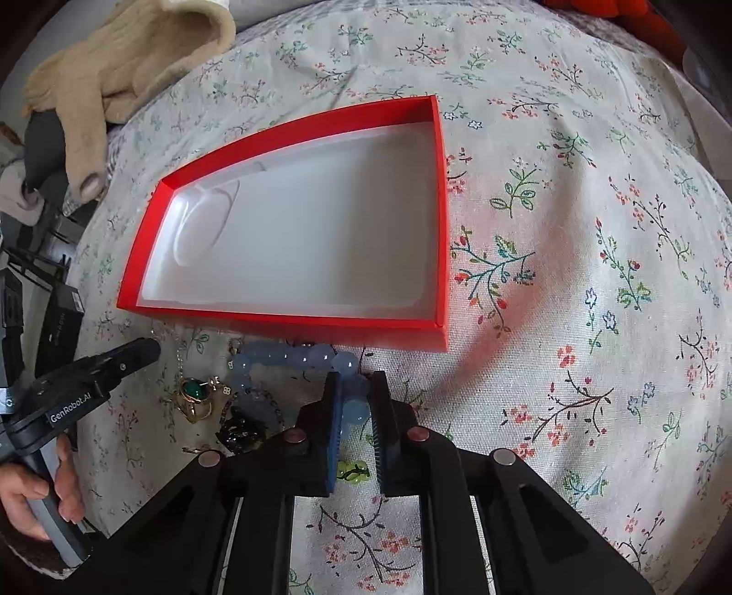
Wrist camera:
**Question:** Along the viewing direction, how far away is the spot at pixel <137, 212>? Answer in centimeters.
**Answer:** 24.5 cm

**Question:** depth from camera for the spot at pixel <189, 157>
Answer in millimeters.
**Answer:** 246 mm

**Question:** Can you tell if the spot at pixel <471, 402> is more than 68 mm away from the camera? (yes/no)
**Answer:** Yes

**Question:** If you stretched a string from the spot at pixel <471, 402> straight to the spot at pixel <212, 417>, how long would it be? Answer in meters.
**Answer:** 0.147 m

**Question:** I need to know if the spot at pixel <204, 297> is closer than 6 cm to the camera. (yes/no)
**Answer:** No

